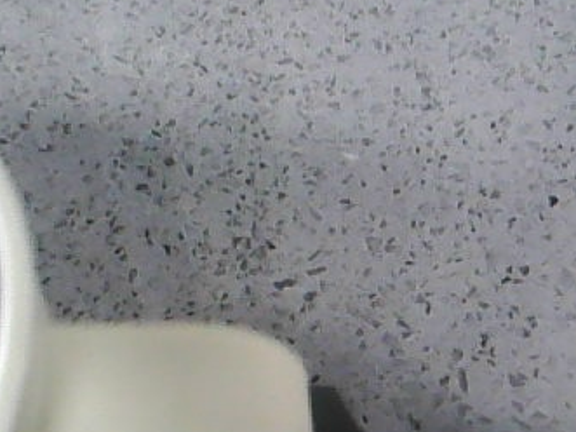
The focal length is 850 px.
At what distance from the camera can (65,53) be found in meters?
0.224

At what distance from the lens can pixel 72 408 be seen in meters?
0.088

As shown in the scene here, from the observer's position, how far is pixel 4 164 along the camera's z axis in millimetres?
206

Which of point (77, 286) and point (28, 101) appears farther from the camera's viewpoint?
point (28, 101)

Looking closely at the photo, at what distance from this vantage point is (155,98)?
21.6 centimetres

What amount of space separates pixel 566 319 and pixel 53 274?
111mm

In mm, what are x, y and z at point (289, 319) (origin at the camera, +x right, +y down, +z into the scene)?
(0, 22, 181)

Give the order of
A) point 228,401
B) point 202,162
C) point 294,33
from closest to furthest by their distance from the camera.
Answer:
1. point 228,401
2. point 202,162
3. point 294,33

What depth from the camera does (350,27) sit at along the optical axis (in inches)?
8.92

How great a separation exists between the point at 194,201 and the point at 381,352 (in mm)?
56

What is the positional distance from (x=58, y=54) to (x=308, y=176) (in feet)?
0.250

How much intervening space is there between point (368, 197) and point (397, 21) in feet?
0.184

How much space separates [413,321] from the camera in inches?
7.14

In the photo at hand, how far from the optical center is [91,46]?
22.6 centimetres

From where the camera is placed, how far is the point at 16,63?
223 millimetres

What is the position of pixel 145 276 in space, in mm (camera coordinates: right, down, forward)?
(-31, 13, 187)

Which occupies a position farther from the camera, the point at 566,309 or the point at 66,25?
the point at 66,25

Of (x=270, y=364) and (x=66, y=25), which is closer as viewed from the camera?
(x=270, y=364)

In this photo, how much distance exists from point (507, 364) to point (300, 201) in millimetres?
58

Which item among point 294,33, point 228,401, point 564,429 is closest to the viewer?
point 228,401

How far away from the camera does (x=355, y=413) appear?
0.330ft

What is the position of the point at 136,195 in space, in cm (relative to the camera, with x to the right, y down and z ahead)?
(-3.5, -0.5, 19.9)

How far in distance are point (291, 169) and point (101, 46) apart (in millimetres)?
64
